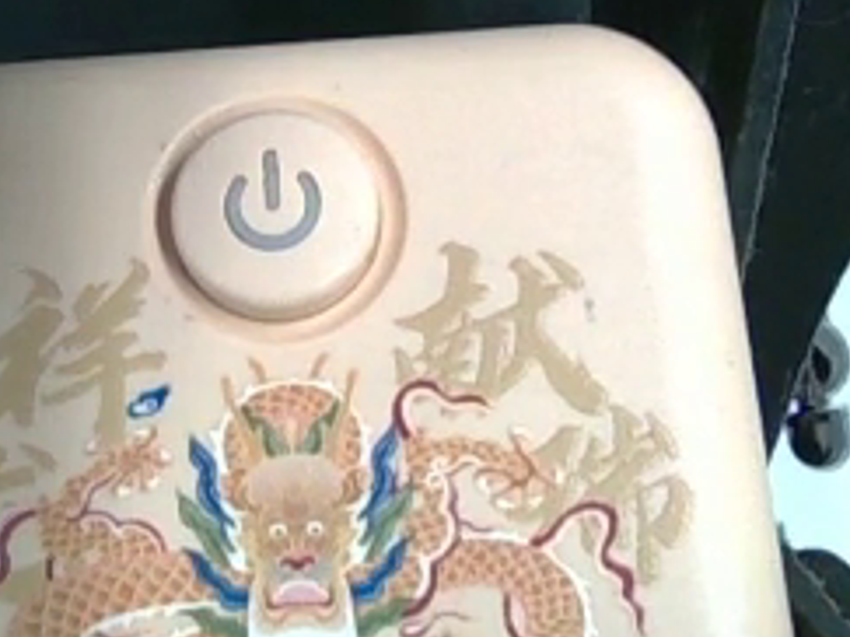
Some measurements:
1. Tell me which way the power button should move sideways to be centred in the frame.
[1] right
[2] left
[1] right
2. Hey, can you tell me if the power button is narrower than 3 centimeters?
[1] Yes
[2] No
[1] Yes
